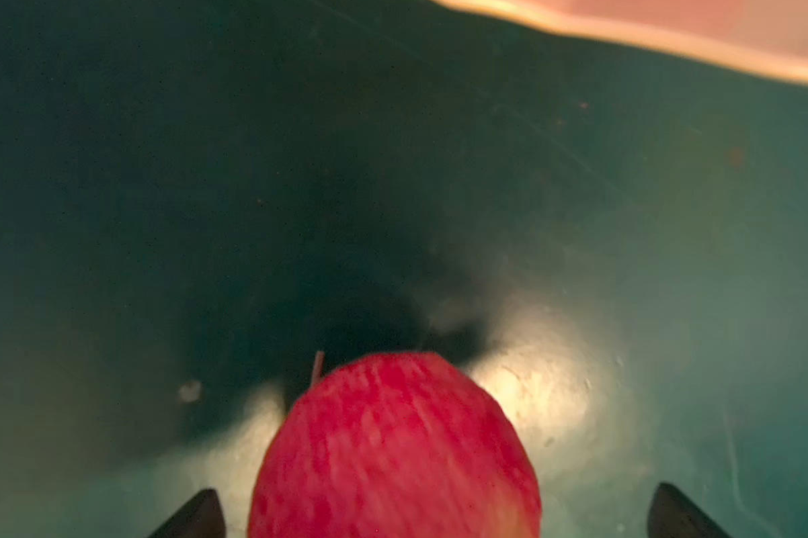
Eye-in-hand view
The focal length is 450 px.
Query: How far are the gripper fingertips from the apple at (394, 481)?
1. 69 mm 2. 136 mm 3. 35 mm 4. 18 mm
Result: 4
